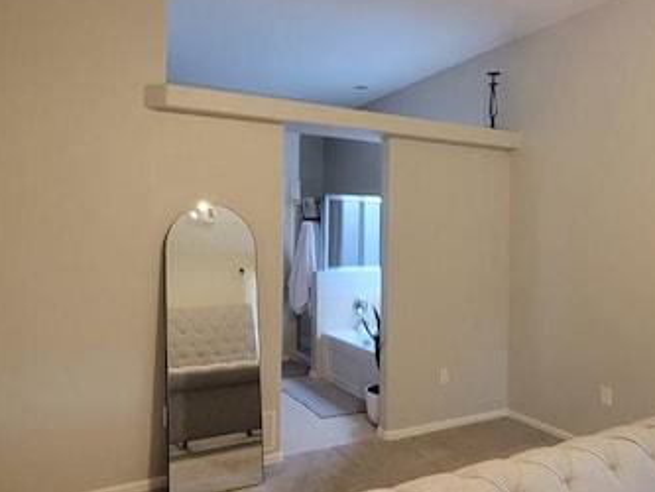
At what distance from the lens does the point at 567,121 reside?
3771mm

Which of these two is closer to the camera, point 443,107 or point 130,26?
point 130,26

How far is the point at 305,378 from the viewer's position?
5.52 meters

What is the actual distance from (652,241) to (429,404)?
6.00ft

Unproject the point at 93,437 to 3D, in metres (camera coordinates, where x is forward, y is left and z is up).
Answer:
(2.95, 1.22, -1.00)

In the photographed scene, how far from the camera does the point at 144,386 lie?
3.07m

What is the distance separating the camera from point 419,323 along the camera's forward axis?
3950 millimetres

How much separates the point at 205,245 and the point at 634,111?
106 inches

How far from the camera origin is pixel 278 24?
3.92 m

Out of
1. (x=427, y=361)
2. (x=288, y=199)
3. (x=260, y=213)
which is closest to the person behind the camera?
(x=260, y=213)

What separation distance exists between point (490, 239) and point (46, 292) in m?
3.01

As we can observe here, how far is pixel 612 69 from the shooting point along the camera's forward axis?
344 centimetres

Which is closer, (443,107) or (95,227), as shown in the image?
(95,227)

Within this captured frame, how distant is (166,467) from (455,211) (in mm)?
2540

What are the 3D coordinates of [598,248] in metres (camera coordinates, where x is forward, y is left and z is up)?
(3.57, -1.77, -0.02)

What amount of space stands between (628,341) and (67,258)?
3.27 metres

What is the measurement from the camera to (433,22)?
3870 millimetres

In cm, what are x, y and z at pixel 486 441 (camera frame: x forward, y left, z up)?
(380, -109, -133)

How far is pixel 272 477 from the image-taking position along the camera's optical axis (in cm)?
325

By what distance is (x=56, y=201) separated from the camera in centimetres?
284

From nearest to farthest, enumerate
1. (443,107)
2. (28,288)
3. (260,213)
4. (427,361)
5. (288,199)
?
(28,288) < (260,213) < (427,361) < (443,107) < (288,199)

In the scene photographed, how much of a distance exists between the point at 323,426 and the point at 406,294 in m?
1.17

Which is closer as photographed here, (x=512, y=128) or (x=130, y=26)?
(x=130, y=26)
